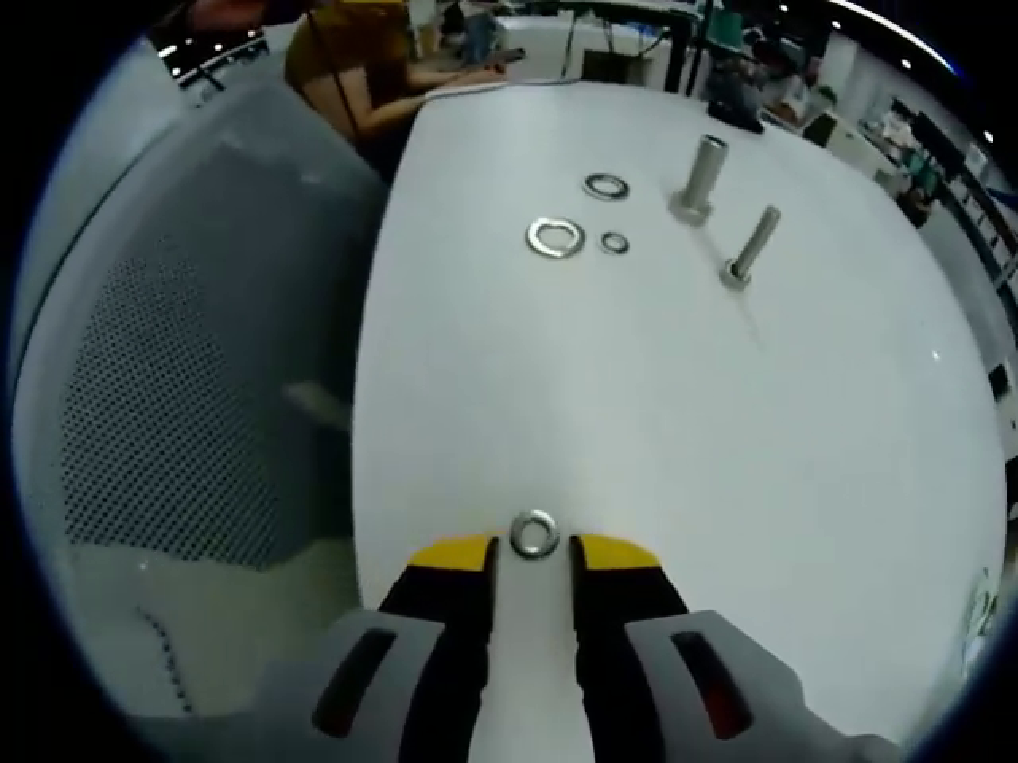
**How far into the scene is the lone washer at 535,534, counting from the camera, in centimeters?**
~12 centimeters.

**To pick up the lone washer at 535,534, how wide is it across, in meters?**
~0.02 meters.

